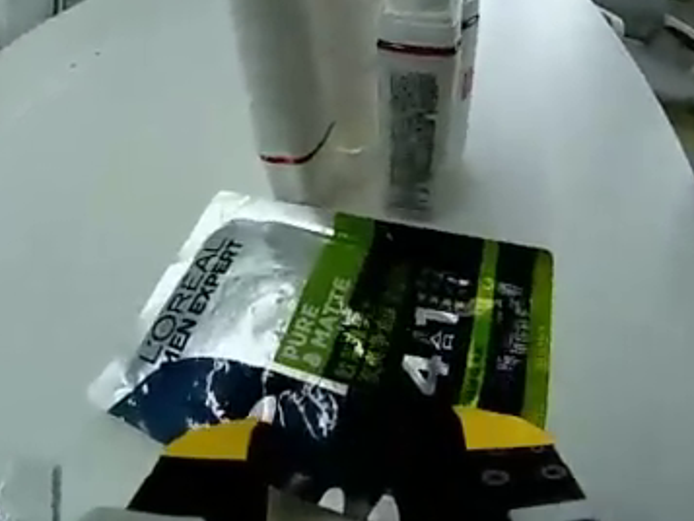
**The spot at 420,304 is how far from the camera?
A. 0.036 meters
B. 0.017 meters
C. 0.153 meters
D. 0.074 meters**
C

**what depth is the spot at 343,203 at
A. 0.812 meters
B. 0.190 meters
C. 1.679 meters
D. 0.393 meters**
B

**what depth is the spot at 61,100 at
A. 0.317 meters
B. 0.600 meters**
A

**What's the distance from my viewpoint to the spot at 669,348?
A. 0.078 meters
B. 0.132 meters
C. 0.046 meters**
B

**From this vantage point, how far off is the spot at 84,376?
A. 0.423 meters
B. 0.294 meters
C. 0.204 meters
D. 0.142 meters**
D

**What's the length of the vector from the spot at 669,348 to the spot at 420,304?
A. 0.113 meters
B. 0.215 meters
C. 0.059 meters
D. 0.408 meters**
A

